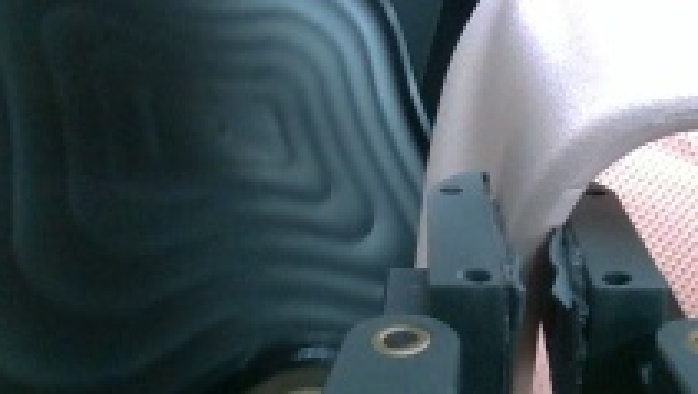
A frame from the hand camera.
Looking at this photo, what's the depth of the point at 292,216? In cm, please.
about 35.0 centimetres
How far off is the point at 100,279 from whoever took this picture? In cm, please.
about 28.3 centimetres
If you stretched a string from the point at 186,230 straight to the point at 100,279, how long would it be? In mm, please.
about 44 millimetres
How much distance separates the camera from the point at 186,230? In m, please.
about 0.316 metres
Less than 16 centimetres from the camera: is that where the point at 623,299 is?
yes
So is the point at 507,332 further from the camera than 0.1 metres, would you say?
no
